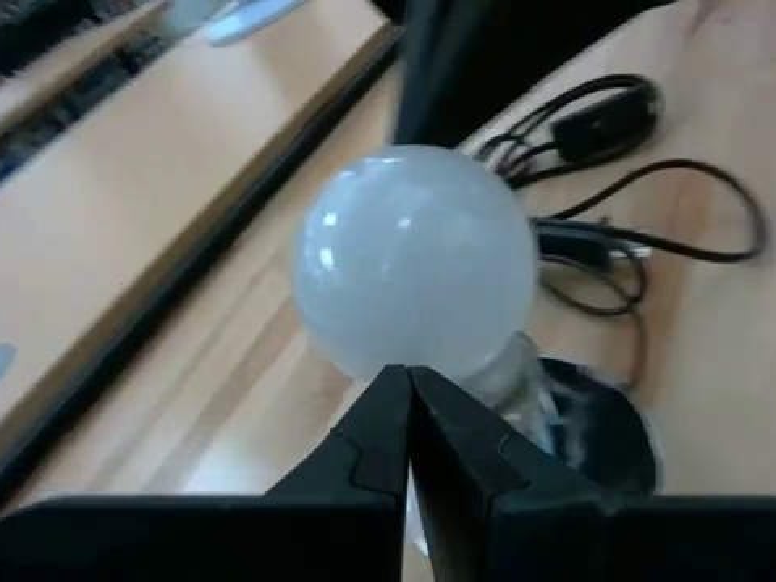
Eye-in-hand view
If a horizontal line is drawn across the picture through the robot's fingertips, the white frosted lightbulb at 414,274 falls above it.
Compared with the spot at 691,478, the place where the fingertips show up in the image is higher.
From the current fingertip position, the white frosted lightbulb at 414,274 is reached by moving 0 cm right, 2 cm up and 1 cm forward.
